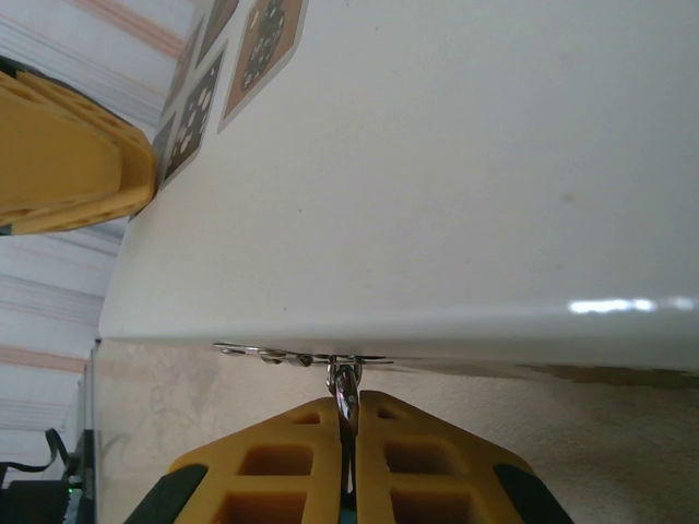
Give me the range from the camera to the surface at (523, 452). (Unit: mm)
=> I'd say 107 mm.
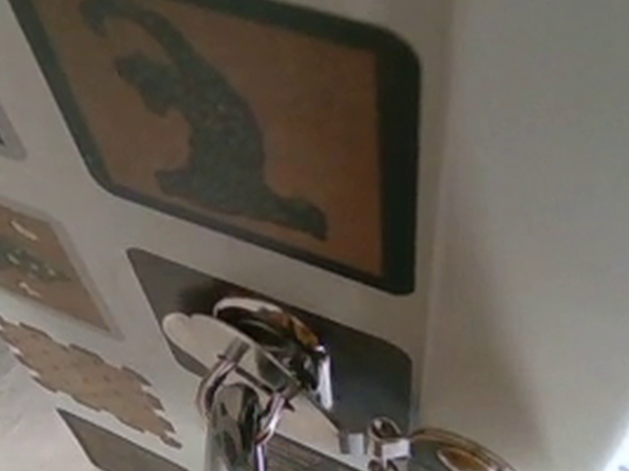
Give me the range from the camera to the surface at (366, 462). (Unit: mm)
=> I'd say 100 mm.
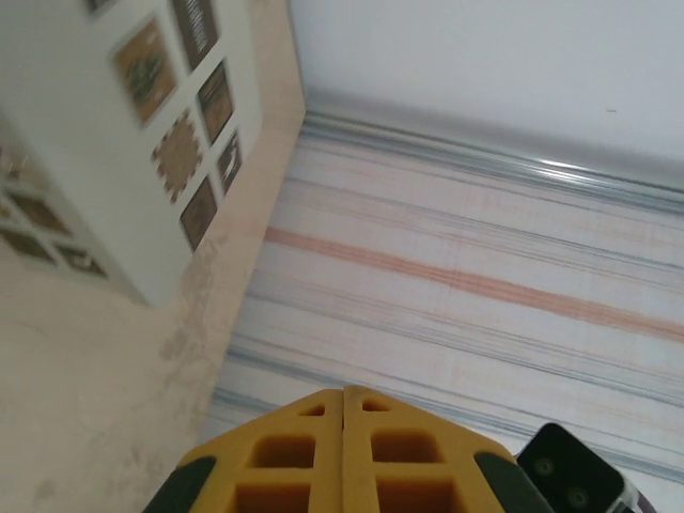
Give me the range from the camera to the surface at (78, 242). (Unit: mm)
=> I'd say 200 mm.
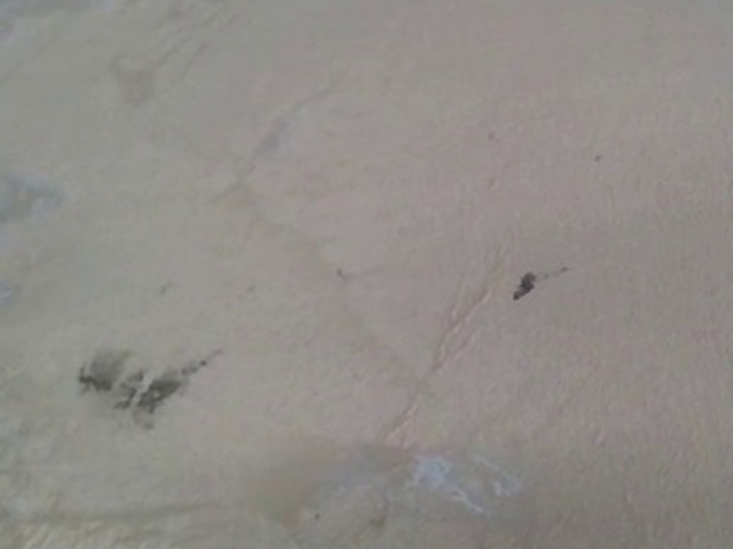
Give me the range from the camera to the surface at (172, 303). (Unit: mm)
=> I'd say 228 mm.
